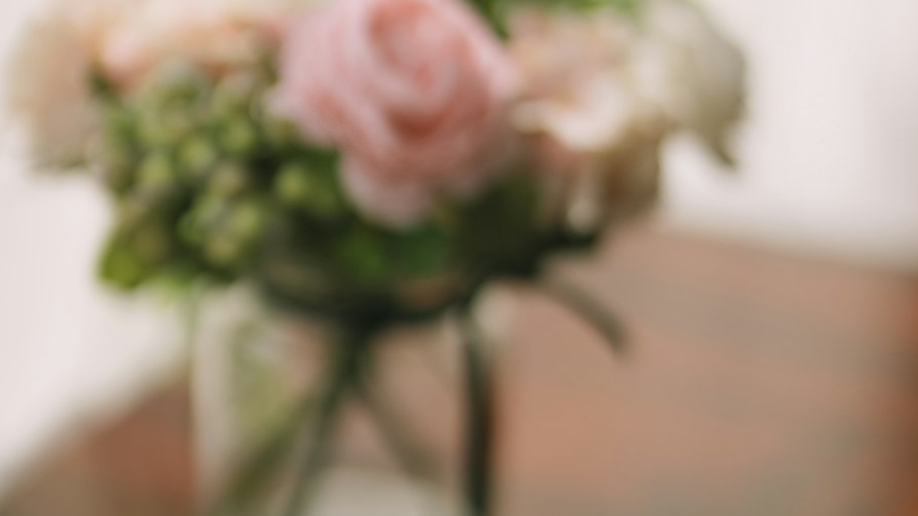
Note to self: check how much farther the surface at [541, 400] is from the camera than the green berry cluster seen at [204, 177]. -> 0.327 meters
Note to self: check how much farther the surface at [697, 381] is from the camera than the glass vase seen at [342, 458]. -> 0.194 meters
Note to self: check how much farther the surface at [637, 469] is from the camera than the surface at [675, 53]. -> 0.203 meters
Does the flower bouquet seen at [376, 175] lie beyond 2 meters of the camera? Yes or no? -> no
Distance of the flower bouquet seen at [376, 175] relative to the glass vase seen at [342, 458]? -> 0.210 meters
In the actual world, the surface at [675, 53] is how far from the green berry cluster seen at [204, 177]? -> 0.175 meters
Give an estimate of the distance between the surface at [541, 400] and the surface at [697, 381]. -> 0.083 meters
